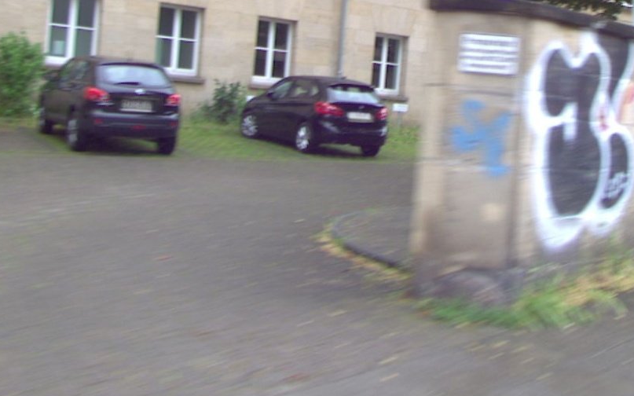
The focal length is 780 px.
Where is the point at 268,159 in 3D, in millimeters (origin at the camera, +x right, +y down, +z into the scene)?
(-852, -656, 13836)

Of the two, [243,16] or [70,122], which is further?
[243,16]

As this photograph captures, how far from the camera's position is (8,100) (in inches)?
658

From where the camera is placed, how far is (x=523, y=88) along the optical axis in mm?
4815

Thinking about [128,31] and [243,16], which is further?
[243,16]

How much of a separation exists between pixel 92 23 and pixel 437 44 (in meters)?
15.0

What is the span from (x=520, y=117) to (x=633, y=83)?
1326 mm

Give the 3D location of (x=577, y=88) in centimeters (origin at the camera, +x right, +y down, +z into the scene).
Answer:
(176, -71, 517)

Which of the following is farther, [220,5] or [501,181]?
[220,5]

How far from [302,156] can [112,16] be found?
6.60 meters

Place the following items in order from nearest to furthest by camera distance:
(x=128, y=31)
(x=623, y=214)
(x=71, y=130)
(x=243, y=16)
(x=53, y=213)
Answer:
(x=623, y=214)
(x=53, y=213)
(x=71, y=130)
(x=128, y=31)
(x=243, y=16)

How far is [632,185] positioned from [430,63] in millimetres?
1883

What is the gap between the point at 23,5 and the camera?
17316mm

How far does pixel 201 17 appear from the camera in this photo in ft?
64.3

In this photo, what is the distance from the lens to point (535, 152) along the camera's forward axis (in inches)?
193

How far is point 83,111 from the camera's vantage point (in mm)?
12768

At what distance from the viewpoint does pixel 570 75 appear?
5046 mm

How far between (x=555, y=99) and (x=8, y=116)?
14144 millimetres

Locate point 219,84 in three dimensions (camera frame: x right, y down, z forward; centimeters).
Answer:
(-245, -278, 1969)

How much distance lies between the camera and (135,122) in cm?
1289

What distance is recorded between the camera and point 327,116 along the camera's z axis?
15.4 m

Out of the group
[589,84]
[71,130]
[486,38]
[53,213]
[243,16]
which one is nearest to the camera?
[486,38]

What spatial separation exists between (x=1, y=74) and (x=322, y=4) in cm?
840
